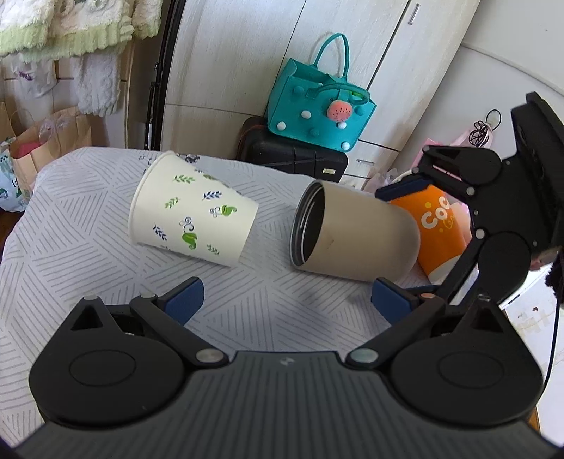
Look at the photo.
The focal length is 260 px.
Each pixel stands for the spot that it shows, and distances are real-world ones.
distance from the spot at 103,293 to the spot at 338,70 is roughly 36 inches
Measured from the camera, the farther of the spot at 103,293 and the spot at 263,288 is the spot at 263,288.
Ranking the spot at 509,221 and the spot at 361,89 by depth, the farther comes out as the spot at 361,89.
